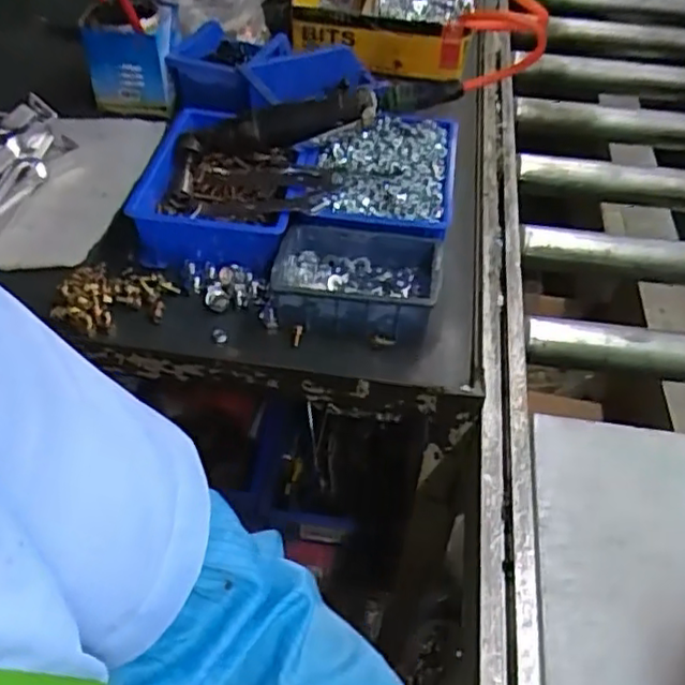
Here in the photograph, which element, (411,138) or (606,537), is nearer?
(606,537)

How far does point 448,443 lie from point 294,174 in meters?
0.29

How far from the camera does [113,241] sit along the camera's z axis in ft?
2.23

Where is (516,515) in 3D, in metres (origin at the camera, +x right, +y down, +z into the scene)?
(0.131, 0.130, 0.523)

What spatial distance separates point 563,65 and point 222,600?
1.03 m

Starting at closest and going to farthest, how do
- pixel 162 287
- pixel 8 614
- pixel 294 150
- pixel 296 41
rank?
pixel 8 614
pixel 162 287
pixel 294 150
pixel 296 41

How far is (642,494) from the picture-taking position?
0.53 meters

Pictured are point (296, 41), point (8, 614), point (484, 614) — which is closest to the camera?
point (8, 614)

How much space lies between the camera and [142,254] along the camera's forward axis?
2.234ft

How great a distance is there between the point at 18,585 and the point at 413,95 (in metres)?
0.61

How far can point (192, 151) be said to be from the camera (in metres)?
0.72

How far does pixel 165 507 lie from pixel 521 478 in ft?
1.14

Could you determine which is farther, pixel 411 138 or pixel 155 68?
pixel 155 68

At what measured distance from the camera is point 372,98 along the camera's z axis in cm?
69.5

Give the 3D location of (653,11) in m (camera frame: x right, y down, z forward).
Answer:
(0.515, -0.548, 1.179)

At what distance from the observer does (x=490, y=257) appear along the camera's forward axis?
72.3cm

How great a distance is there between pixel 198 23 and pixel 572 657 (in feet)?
2.95

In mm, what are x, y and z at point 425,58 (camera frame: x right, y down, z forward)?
(113, -389, 974)

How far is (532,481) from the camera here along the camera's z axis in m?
0.54

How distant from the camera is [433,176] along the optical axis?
2.309 ft

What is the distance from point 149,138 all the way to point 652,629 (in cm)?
74.2

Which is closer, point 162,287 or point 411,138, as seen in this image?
point 162,287

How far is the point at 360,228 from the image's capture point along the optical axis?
0.65m
